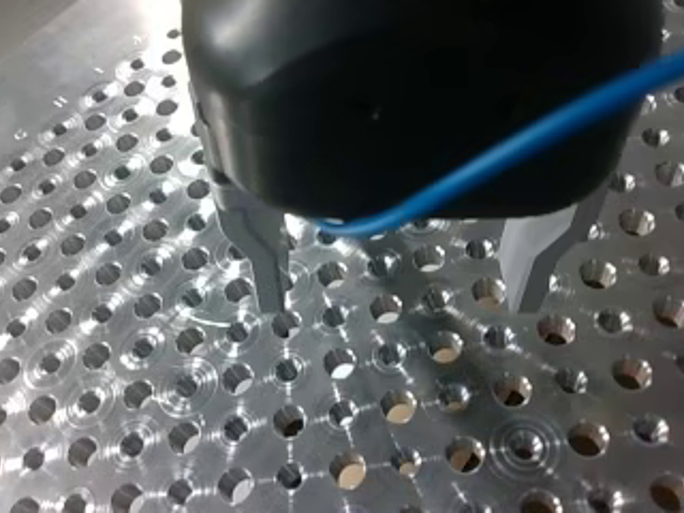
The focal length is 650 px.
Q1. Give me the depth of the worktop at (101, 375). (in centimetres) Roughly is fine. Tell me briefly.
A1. Looks like 19 cm.

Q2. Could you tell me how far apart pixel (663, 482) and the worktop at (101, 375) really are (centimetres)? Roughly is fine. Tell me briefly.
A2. Roughly 15 cm in a straight line.

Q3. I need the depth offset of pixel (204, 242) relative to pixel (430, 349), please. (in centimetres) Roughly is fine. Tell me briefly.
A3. 3 cm more distance.

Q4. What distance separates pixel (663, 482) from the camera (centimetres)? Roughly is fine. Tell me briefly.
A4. About 14 cm from the camera.

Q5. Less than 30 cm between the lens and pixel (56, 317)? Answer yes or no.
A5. Yes.

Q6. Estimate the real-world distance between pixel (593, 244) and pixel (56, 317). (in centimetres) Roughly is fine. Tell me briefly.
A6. Estimated: 16 cm.

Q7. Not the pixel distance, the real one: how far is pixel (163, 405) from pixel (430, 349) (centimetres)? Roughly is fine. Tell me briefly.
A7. About 7 cm apart.

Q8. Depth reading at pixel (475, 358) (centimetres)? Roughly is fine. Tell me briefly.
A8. About 17 cm from the camera.

